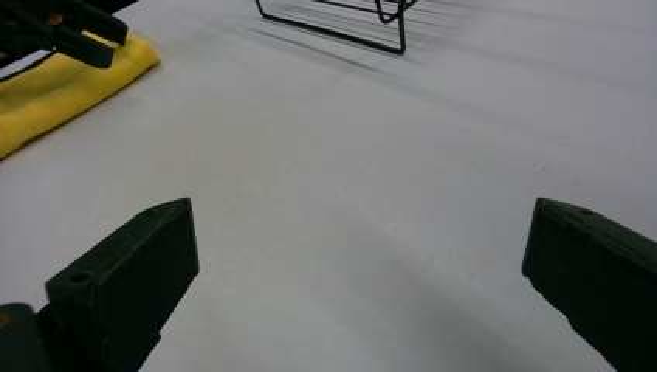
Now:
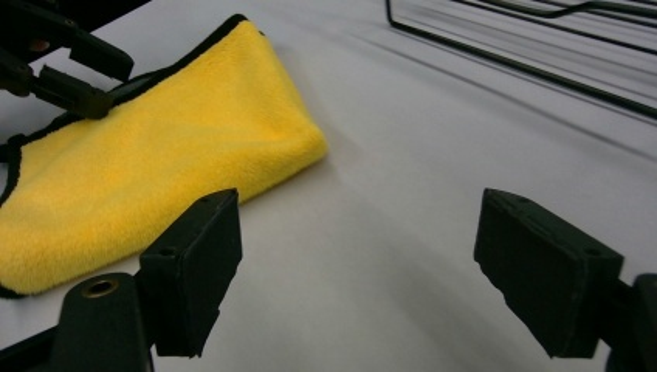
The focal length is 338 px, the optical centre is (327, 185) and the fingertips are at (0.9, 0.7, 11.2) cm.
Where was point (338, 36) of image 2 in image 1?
[229, 27]
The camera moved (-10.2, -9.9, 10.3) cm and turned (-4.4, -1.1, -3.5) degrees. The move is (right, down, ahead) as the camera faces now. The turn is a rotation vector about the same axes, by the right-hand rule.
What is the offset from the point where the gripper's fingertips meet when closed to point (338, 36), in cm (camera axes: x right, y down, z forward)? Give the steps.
Same point in image 1: (229, 27)
Lens distortion: small
With the camera's turn undone = (229, 27) rotated by (4.4, 1.1, 3.5) degrees = (243, -11)
Disparity in x = 243 - 338 = -95 px
Pixels from centre = 243 - 327 = -84 px
Depth = (focal length × move right - pixels from centre × move ahead) / disparity = (338 × (-10.2) - (-84) × 10.3) / (-95) = (-3447.6 - (-865.2)) / (-95) = -2582.4 / (-95) = 27.2 cm
Right of the camera = (x - centre x) × depth / focal length = (338 - 327) × 27.2 / 338 = 0.9 cm
Down from the camera = (y - centre y) × depth / focal length = (36 - 185) × 27.2 / 338 = -12.0 cm
Offset = (right, down, depth) - fingertips = (0.9, -12.0, 27.2) - (0.9, 0.7, 11.2) = (0.0, -12.7, 16.0) cm
Is that point where the fingertips would close? no
